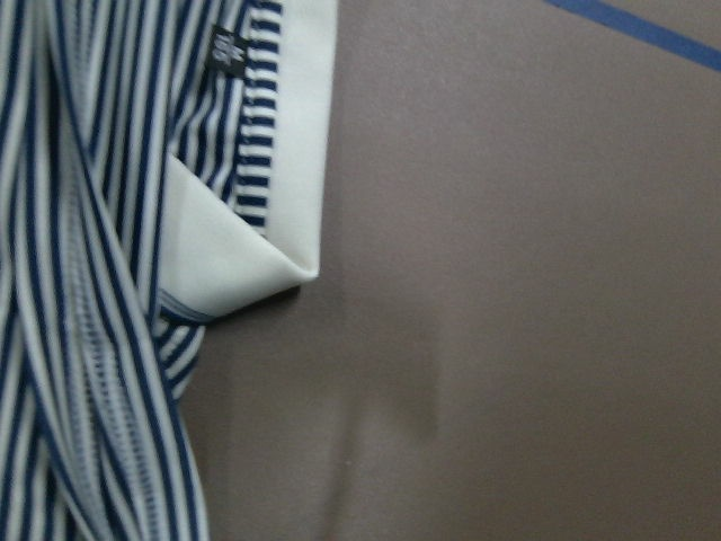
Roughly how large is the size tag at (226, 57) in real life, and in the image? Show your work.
True span ≈ 1.3 cm
Edges: (224, 72), (232, 33)
Span in the image = √((232 - 224)² + (72 - 33)²) = 40 px
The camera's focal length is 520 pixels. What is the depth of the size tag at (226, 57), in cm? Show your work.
Distance = focal length × true span / span in the image = 520 × 1.3 / 40 = 16.9 cm
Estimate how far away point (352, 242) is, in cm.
19.3
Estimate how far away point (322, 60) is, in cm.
18.6
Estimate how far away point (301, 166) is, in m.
0.179
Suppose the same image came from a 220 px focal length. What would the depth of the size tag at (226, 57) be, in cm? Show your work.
Distance = focal length × true span / span in the image = 220 × 1.3 / 40 = 7.2 cm
